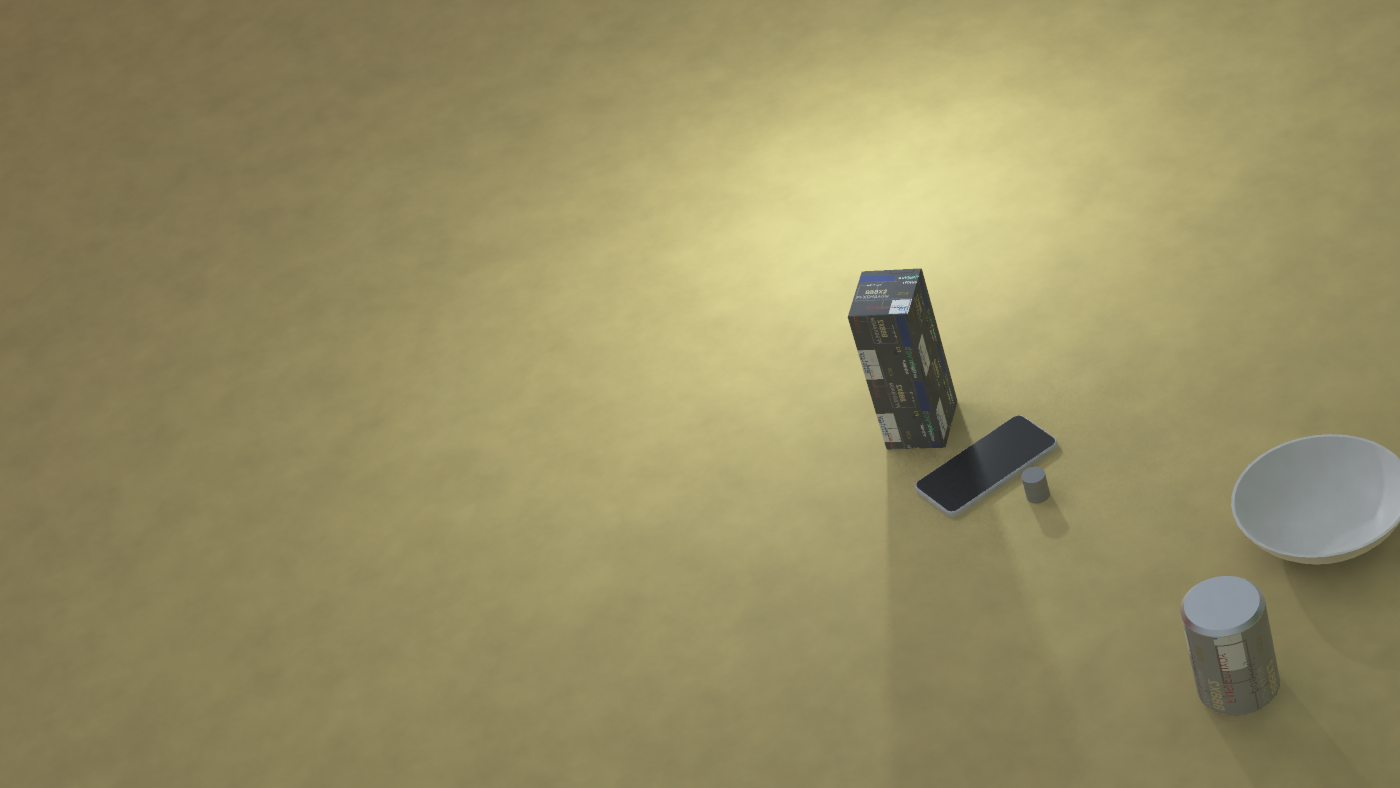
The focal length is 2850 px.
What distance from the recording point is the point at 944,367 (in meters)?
2.916

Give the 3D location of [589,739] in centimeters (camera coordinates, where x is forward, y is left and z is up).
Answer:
(272.6, 10.6, -33.1)

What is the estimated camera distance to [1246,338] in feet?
9.572

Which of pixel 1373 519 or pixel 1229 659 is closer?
pixel 1229 659

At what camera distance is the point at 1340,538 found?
266.3cm

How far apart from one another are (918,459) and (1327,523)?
435mm

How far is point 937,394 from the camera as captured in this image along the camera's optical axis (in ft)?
9.474

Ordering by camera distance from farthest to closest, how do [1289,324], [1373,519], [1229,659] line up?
[1289,324], [1373,519], [1229,659]

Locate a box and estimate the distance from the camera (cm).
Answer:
[903,358], 284.0 cm

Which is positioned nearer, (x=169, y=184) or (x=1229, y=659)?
(x=1229, y=659)

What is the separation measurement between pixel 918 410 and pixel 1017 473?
0.121m

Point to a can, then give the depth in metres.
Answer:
(1230, 645), 2.474 metres

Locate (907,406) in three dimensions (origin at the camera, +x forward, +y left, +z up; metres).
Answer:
(2.883, -0.210, -0.013)

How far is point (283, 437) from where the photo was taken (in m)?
3.217

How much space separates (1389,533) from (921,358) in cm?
49.8

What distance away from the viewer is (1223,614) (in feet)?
8.143

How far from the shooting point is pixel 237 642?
9.740 feet

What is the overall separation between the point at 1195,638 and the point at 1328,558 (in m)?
0.191

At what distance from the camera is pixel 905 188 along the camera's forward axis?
10.720 ft
